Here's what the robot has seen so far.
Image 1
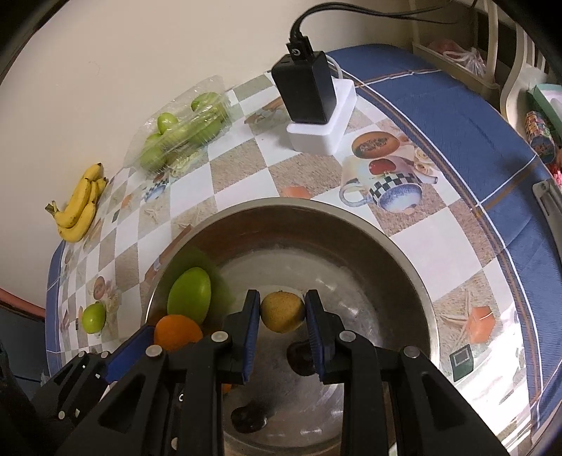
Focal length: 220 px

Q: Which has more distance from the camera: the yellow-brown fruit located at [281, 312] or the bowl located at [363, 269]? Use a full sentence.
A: Of the bowl located at [363, 269] and the yellow-brown fruit located at [281, 312], the camera is farther from the bowl.
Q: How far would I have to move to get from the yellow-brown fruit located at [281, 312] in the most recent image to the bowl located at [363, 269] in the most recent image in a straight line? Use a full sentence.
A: The actual distance between the yellow-brown fruit located at [281, 312] in the most recent image and the bowl located at [363, 269] in the most recent image is close to 66 mm.
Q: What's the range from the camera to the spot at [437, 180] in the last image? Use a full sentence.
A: The spot at [437, 180] in the last image has a depth from the camera of 150 mm.
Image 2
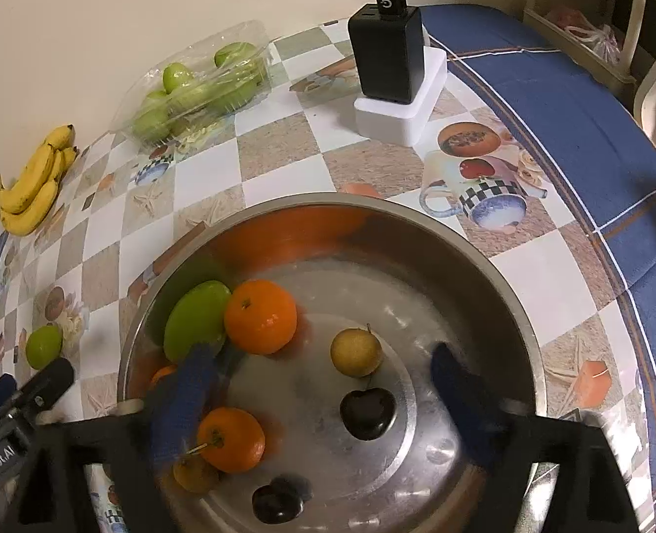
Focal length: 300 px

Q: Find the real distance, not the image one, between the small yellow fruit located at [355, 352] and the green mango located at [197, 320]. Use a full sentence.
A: In the real scene, the small yellow fruit located at [355, 352] and the green mango located at [197, 320] are separated by 87 mm, point to point.
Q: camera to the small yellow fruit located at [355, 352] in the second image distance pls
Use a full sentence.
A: The camera is separated from the small yellow fruit located at [355, 352] in the second image by 137 mm.
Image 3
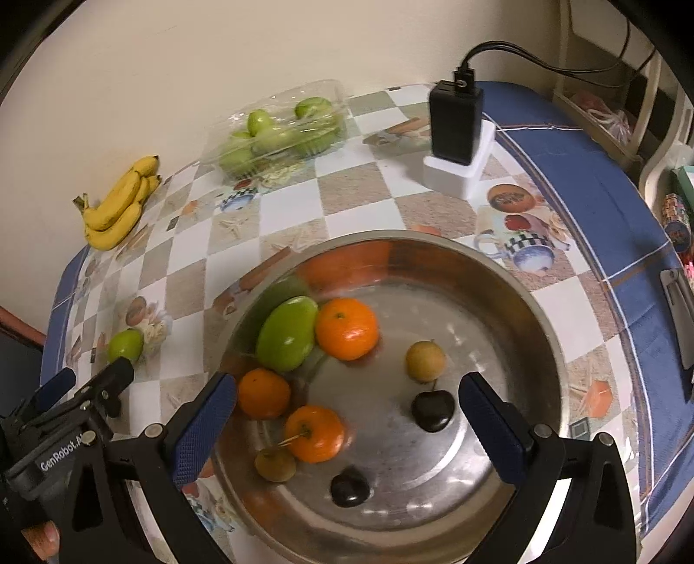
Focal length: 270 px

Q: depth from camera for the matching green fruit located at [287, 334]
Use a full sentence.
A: The matching green fruit located at [287, 334] appears at a camera distance of 166 mm.
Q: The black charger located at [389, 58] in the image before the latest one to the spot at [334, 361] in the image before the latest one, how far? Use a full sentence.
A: A string stretched from the black charger located at [389, 58] in the image before the latest one to the spot at [334, 361] in the image before the latest one would measure 178 mm.
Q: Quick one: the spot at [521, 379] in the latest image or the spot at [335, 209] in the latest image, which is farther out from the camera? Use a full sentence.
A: Between the spot at [335, 209] in the latest image and the spot at [521, 379] in the latest image, the more distant from the lens is the spot at [335, 209] in the latest image.
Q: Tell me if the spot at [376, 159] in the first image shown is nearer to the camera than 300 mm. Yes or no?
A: yes
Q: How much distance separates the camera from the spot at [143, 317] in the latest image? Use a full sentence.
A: The estimated depth of the spot at [143, 317] in the latest image from the camera is 249 mm.
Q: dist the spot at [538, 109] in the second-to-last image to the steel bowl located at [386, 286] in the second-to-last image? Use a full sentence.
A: The estimated distance from the steel bowl located at [386, 286] in the second-to-last image to the spot at [538, 109] in the second-to-last image is 220 mm.
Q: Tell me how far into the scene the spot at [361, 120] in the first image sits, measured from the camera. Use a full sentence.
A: The spot at [361, 120] in the first image has a depth from the camera of 203 mm.
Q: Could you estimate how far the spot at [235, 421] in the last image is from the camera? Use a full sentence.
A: From the look of it, the spot at [235, 421] in the last image is 162 mm from the camera.
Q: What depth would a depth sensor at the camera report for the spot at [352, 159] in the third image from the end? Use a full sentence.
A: The distance between the lens and the spot at [352, 159] in the third image from the end is 187 mm.
